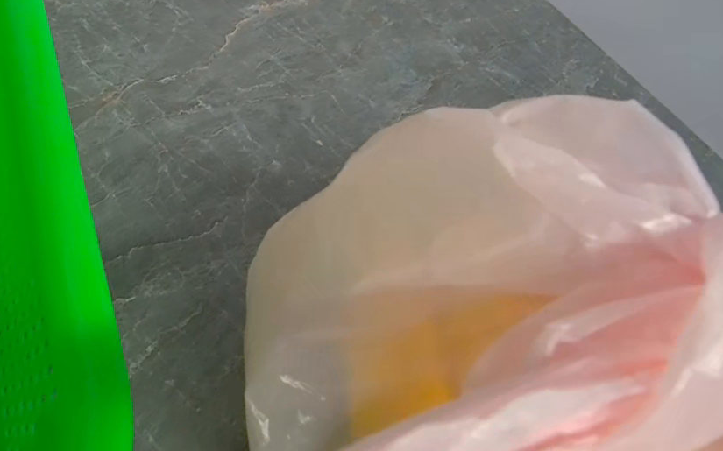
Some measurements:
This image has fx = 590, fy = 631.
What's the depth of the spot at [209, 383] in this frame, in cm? roughly 26.3 centimeters
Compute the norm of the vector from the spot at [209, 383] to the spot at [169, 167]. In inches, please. roughly 4.6 inches
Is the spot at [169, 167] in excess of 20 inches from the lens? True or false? false
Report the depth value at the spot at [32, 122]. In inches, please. roughly 6.9 inches
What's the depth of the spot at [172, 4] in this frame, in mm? roughly 394 millimeters
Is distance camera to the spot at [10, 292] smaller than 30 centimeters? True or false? true
